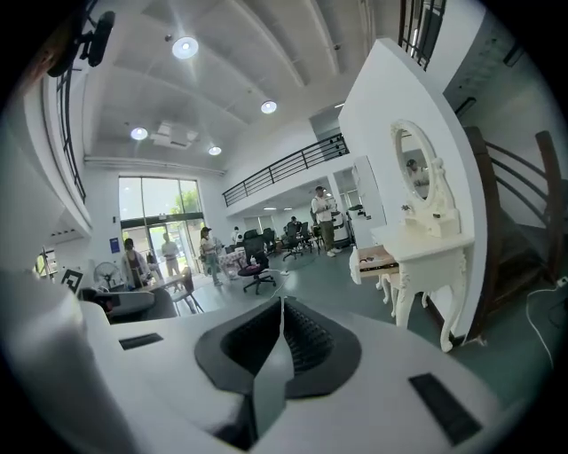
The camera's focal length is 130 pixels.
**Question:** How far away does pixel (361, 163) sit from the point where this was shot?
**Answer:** 2.09 m

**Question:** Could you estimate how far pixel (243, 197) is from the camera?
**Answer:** 6.10 m

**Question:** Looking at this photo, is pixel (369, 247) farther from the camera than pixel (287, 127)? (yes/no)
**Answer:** no

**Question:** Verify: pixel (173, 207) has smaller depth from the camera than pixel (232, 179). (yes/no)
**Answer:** yes

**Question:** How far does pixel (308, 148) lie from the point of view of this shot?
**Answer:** 4.48 m

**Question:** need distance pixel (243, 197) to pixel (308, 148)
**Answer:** 3.60 m

